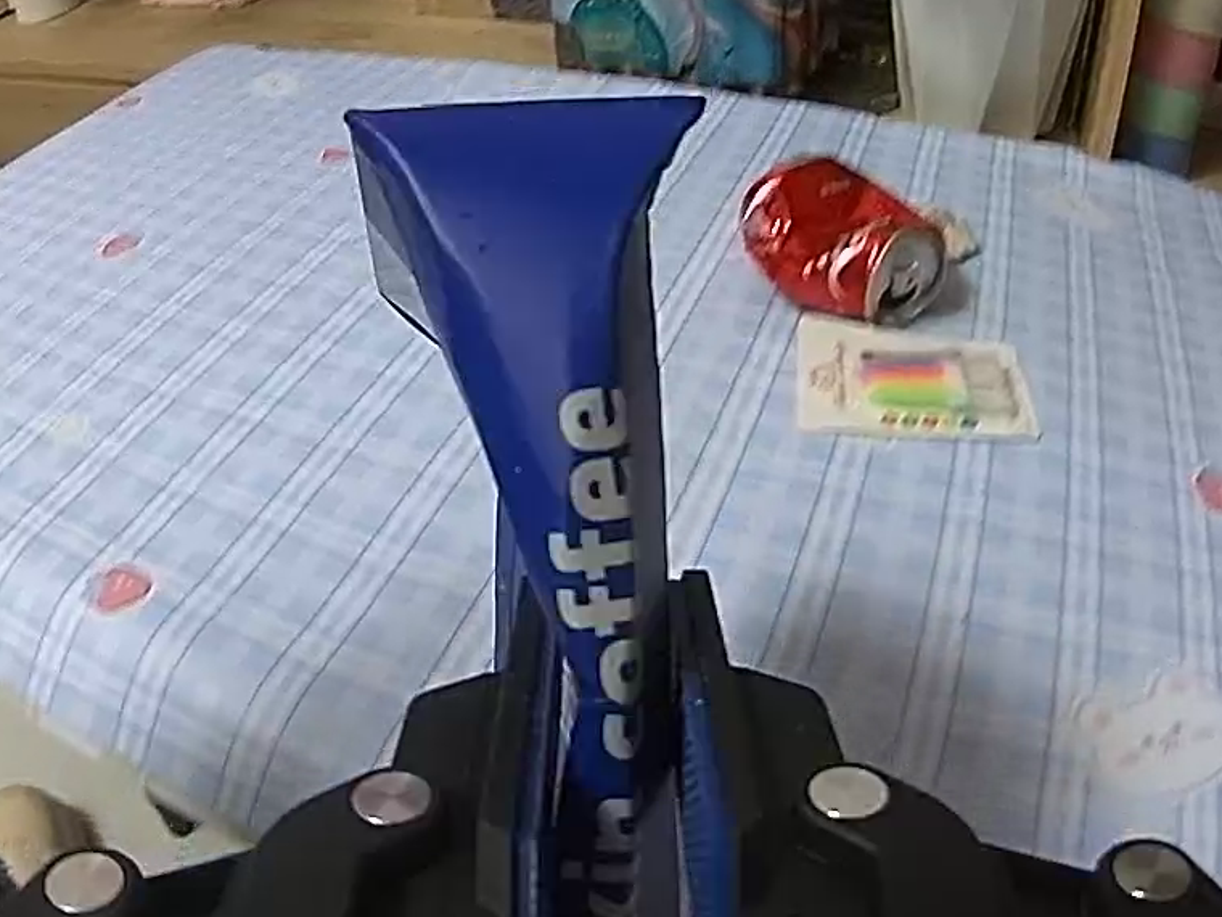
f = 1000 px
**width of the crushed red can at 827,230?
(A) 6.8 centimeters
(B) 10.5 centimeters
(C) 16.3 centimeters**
B

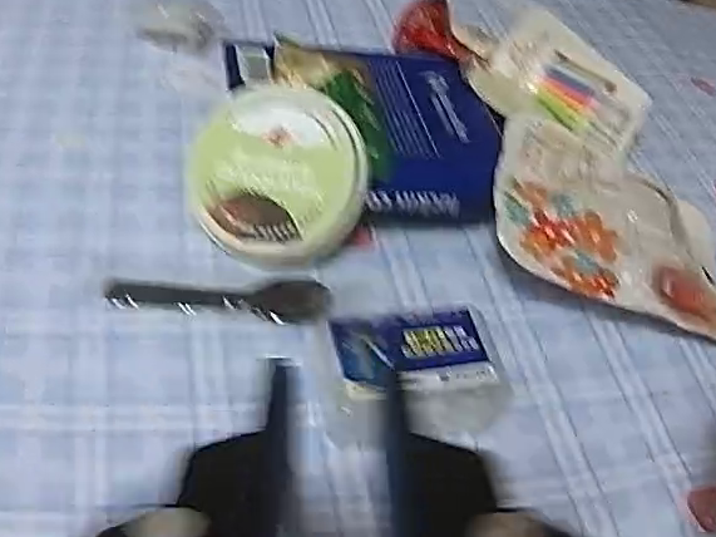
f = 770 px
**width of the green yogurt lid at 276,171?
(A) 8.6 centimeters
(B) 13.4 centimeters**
A

